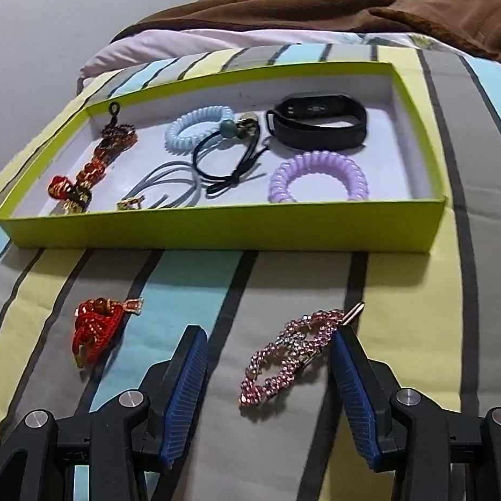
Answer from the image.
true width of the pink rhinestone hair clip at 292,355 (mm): 17
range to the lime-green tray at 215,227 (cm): 15
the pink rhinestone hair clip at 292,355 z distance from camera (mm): 121
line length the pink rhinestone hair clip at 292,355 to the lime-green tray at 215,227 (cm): 7
